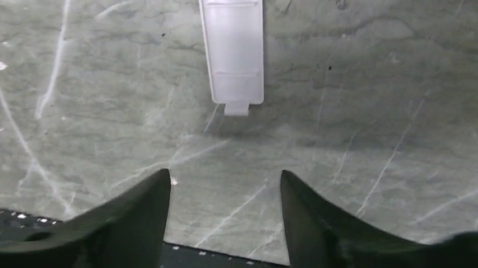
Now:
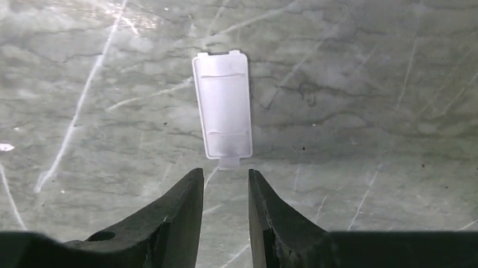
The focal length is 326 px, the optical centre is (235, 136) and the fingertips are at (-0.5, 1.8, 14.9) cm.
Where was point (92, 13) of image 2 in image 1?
out of view
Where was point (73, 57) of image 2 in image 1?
out of view
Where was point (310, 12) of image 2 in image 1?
out of view
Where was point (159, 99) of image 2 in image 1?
[154, 2]
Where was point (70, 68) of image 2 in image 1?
out of view
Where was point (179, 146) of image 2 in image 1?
[181, 64]
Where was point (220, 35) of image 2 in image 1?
out of view
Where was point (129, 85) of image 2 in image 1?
out of view
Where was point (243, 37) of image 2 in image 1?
out of view
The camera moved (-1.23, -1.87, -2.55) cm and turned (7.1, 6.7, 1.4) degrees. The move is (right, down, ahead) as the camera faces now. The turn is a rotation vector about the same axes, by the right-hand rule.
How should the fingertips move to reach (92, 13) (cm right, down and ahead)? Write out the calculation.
Match in image 1: out of view, so can't triangulate
Depth ≈ 13.3 cm
Right of the camera = (x - centre x) · depth / focal length = (92 - 235) · 13.3 / 326 = -5.8 cm
Down from the camera = (y - centre y) · depth / focal length = (13 - 136) · 13.3 / 326 = -5.0 cm
Offset = (right, down, depth) - fingertips = (-5.8, -5.0, 13.3) - (-0.5, 1.8, 14.9) = (-5.3, -6.8, -1.6) cm
Between the fingers? no
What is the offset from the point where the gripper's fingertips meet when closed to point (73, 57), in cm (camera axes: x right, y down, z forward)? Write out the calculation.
Match in image 1: out of view, so can't triangulate
Depth ≈ 14.3 cm
Right of the camera = (x - centre x) · depth / focal length = (73 - 235) · 14.3 / 326 = -7.1 cm
Down from the camera = (y - centre y) · depth / focal length = (57 - 136) · 14.3 / 326 = -3.5 cm
Offset = (right, down, depth) - fingertips = (-7.1, -3.5, 14.3) - (-0.5, 1.8, 14.9) = (-6.6, -5.3, -0.6) cm
Between the fingers? no
